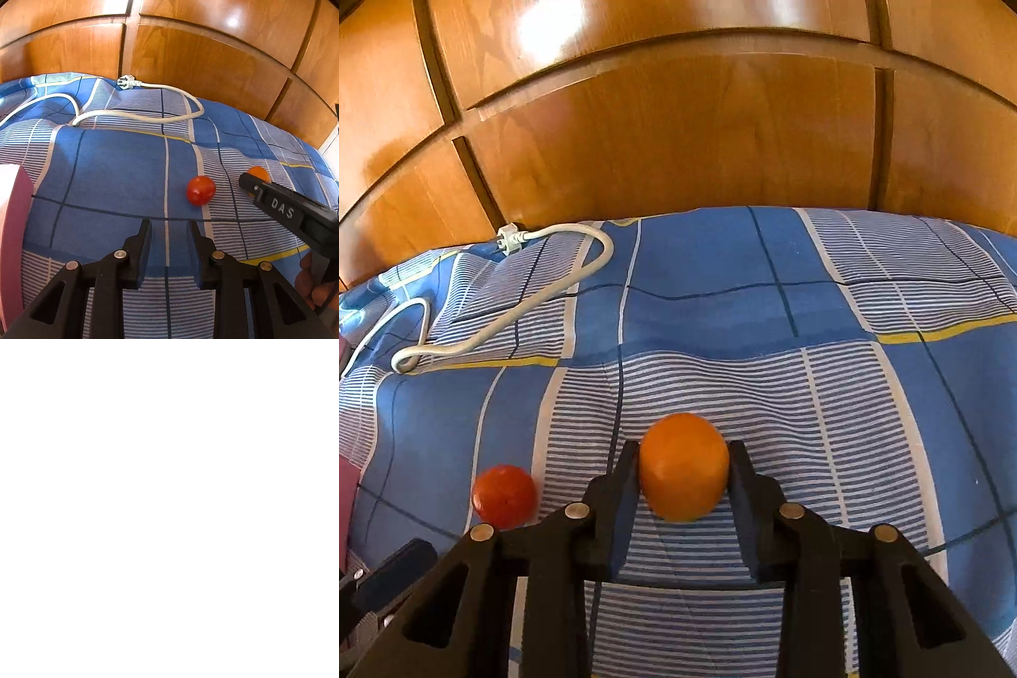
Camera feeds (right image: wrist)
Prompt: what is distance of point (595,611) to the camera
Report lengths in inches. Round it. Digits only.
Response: 3

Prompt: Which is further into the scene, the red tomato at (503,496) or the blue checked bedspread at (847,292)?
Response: blue checked bedspread

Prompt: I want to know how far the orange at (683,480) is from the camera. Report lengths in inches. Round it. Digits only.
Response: 4

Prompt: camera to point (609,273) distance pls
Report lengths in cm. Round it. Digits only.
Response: 20

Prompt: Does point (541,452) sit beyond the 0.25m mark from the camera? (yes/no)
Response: No

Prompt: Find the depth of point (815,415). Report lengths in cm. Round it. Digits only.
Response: 12

